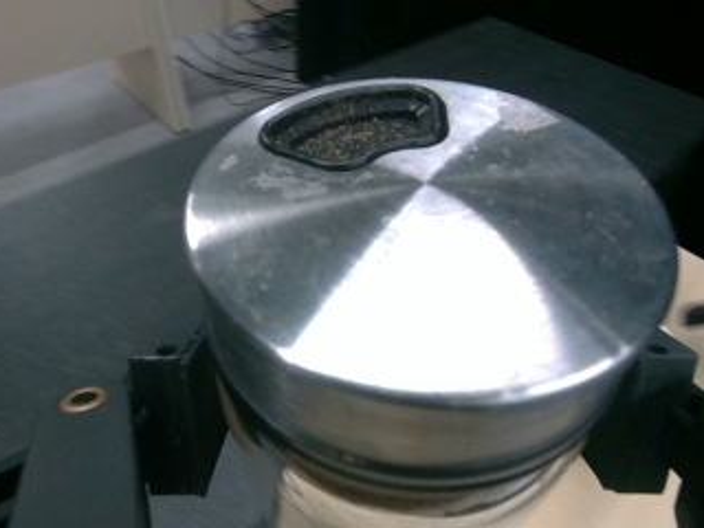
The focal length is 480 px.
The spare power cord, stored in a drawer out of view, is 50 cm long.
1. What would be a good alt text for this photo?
A close view of a glass container with a shiny metal lid, held between black gripper jaws.
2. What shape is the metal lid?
Round
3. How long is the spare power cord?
50 cm
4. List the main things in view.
Metal-lidded container, black gripper parts, dark surface, cables
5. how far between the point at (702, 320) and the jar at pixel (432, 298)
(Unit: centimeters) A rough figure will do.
approximately 51 cm
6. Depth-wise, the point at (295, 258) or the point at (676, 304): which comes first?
the point at (295, 258)
